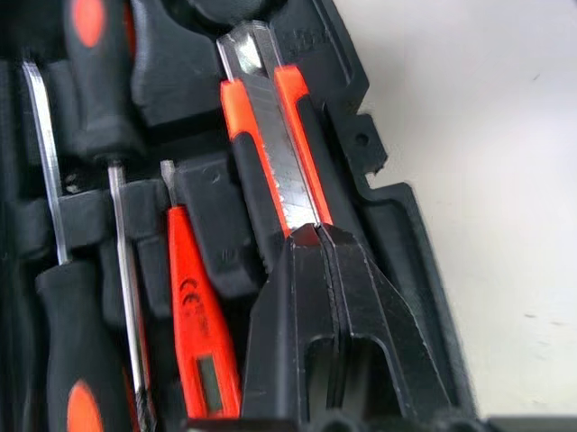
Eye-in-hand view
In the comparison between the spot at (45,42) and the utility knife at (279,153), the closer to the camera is the utility knife at (279,153).
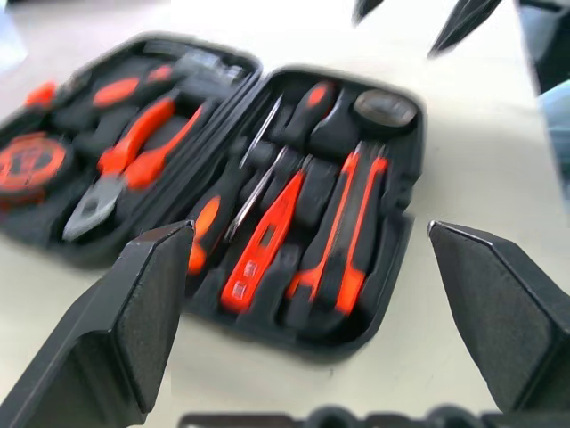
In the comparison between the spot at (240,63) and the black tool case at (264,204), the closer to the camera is the black tool case at (264,204).
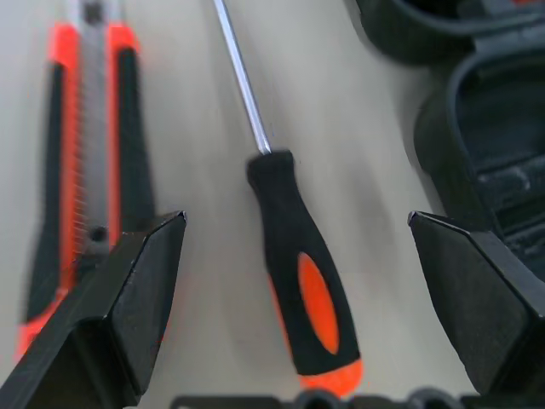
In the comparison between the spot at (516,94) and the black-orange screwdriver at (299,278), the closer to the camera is the black-orange screwdriver at (299,278).
